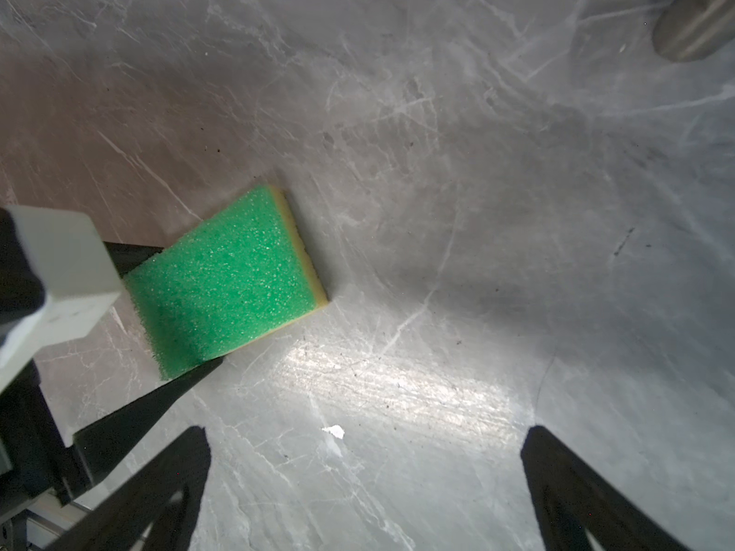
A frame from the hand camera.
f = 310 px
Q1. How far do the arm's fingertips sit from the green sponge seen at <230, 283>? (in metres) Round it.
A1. 0.12 m.

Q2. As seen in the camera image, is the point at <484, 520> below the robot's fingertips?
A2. Yes.

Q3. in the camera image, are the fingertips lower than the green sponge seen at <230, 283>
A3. Yes.

